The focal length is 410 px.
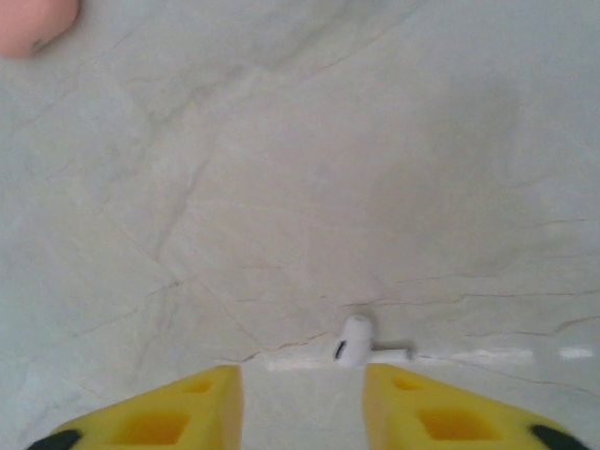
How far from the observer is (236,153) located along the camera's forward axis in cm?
18.0

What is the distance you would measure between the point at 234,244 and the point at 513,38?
0.446 feet

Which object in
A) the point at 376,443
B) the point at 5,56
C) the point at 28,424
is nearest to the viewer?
the point at 376,443

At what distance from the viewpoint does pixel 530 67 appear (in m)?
0.133

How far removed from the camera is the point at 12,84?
21.8 cm

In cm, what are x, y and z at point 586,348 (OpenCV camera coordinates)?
(10.5, 4.5, 14.8)

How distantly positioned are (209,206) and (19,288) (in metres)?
0.165

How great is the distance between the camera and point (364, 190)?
0.163 meters

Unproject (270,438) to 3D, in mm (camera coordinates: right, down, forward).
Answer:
(-16, 114, 214)

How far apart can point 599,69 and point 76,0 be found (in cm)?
20.9

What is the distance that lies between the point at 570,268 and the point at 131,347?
22.3cm

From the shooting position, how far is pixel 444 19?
5.46 inches

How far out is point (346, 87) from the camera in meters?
0.156

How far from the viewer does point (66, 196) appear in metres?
0.224

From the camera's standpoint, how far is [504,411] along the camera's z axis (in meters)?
0.067

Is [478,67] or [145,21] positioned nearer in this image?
[478,67]

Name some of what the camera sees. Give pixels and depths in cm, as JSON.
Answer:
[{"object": "pink case", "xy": [16, 13], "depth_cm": 18.1}]

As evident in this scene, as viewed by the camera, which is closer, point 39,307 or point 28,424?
point 39,307
